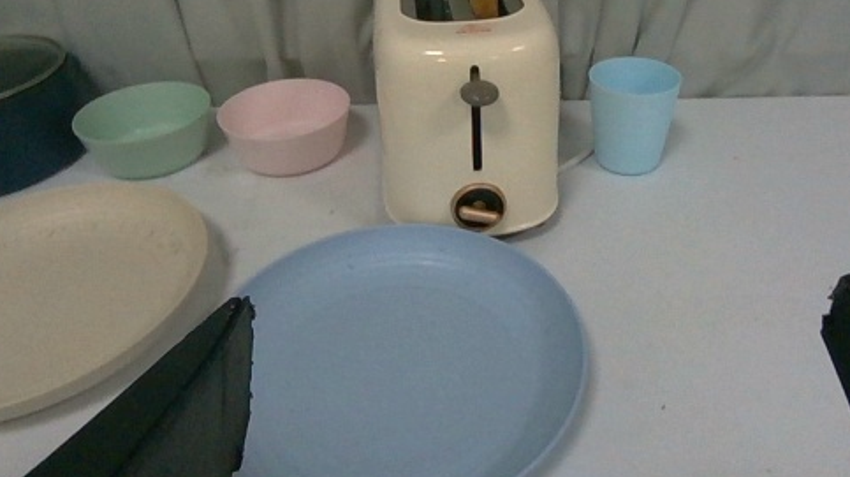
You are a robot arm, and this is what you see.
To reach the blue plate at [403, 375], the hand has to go left.
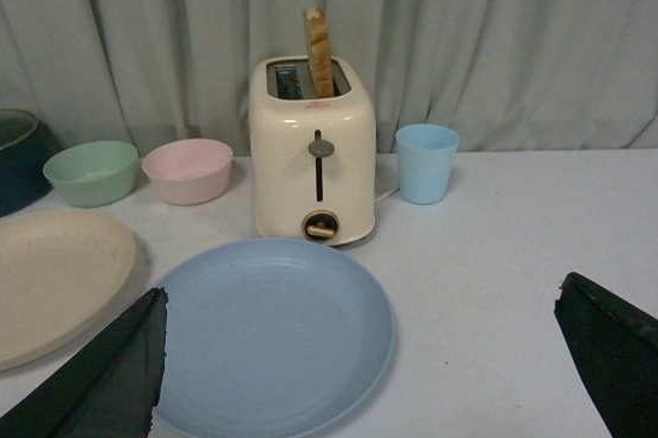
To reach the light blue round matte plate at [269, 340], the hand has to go left.
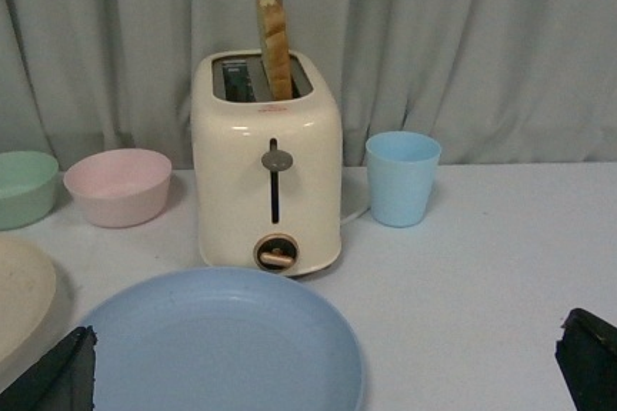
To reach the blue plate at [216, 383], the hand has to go left.
